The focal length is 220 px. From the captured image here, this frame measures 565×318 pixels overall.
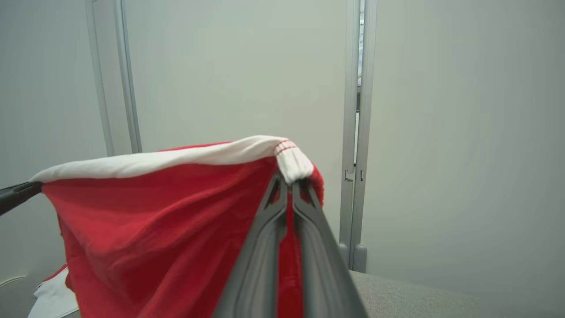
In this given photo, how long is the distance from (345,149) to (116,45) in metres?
0.927

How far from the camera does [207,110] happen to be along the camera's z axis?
767 millimetres

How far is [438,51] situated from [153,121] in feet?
3.181

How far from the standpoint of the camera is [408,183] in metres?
0.572

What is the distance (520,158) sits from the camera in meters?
0.448

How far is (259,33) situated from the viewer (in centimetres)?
63.8

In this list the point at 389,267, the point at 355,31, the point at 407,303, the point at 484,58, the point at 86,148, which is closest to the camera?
the point at 407,303

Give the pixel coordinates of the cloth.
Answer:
[168,221]

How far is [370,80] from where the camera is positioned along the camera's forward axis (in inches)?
21.87

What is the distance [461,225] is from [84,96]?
1259 mm

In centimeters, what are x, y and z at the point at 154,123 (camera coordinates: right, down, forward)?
(-52.0, -13.9, 87.6)

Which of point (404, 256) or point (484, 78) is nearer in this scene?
point (484, 78)

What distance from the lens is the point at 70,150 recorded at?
2.348ft

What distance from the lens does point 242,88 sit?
2.291 feet

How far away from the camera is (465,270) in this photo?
22.12 inches

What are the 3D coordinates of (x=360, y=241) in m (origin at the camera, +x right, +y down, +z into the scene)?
(0.242, 0.260, 0.668)

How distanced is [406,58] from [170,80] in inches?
30.30

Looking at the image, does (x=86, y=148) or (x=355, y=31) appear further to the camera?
(x=86, y=148)
